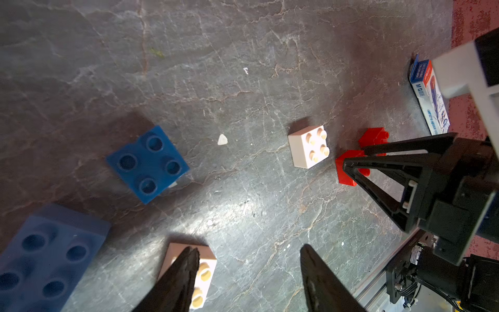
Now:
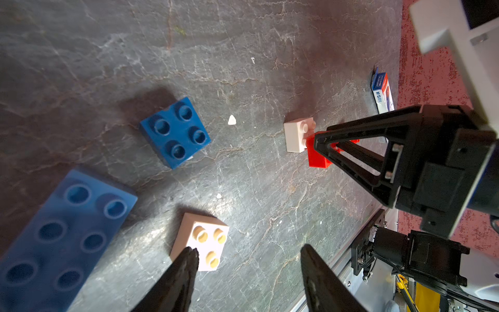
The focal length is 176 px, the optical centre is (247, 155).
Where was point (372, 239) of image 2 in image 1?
[415, 261]
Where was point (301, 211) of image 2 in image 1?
[315, 232]
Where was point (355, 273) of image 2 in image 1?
[393, 300]
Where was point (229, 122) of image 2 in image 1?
[219, 142]
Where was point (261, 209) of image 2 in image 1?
[262, 233]
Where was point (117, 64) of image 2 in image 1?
[88, 97]
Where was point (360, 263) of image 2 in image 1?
[398, 290]
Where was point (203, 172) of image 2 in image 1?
[190, 199]
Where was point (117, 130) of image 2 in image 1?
[92, 165]
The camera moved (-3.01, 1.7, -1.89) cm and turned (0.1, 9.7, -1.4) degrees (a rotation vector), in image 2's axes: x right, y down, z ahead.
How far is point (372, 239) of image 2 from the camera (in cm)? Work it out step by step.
Same point in image 1: (415, 261)
Lens distortion: small, but non-square pixels can throw off triangulation
Estimated depth ≈ 40.7 cm
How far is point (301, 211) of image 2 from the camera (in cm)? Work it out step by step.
Same point in image 1: (315, 232)
Lens distortion: small
Corrected for the turn = (315, 232) rotated by (-0.1, -9.7, 1.4) degrees = (281, 230)
Shift in x = 281 - 301 = -20 px
Pixels from centre = 281 - 247 = 34 px
Depth = (focal length × move right - pixels from centre × move ahead) / shift = (176 × (-3.01) - 34 × (-1.89)) / (-20) = (-529.76 - (-64.26)) / (-20) = -465.5 / (-20) = 23.3 cm
